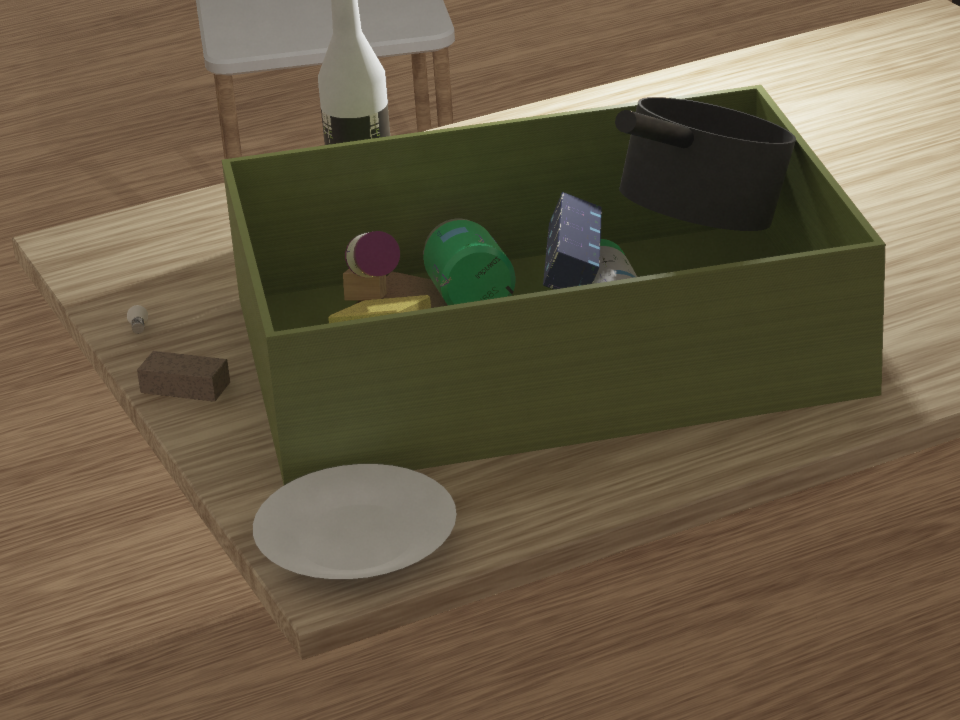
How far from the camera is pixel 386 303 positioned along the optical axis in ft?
7.961

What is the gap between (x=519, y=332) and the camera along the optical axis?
2.231 m

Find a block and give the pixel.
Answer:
[363,287]

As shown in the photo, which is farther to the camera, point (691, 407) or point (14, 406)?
point (14, 406)

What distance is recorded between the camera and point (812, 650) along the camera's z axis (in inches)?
129.40

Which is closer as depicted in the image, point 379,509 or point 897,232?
point 379,509

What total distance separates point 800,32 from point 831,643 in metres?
2.209

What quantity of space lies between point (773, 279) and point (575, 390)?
21.8 cm

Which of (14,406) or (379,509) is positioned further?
(14,406)

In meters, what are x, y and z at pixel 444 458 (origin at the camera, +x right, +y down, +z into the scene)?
(-0.034, 0.095, 2.283)

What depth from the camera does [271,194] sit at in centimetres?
254.3

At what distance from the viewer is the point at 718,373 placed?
2.298 meters

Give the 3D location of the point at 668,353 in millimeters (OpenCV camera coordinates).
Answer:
(182, -6, 2275)

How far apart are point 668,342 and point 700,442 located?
4.16 inches

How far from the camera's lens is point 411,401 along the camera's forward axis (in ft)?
7.363

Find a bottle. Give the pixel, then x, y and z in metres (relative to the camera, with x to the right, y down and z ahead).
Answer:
(372, 254), at (-0.110, -0.108, 2.406)

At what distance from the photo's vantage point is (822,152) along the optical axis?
9.308 feet

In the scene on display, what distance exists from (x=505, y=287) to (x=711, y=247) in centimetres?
28.7

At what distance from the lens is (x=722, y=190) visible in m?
2.408
